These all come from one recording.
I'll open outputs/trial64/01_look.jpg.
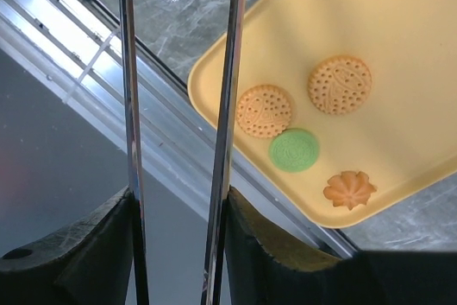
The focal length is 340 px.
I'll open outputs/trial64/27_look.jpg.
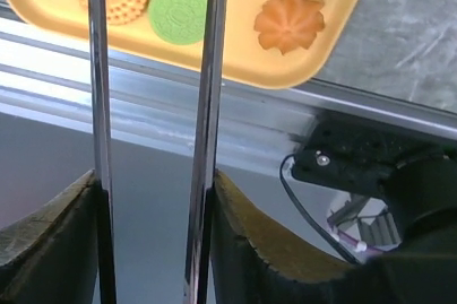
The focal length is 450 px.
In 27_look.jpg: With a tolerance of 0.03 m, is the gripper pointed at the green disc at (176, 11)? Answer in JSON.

{"result": false}

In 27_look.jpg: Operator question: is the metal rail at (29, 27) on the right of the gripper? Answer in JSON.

{"result": false}

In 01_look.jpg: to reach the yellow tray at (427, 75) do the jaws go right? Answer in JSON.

{"result": true}

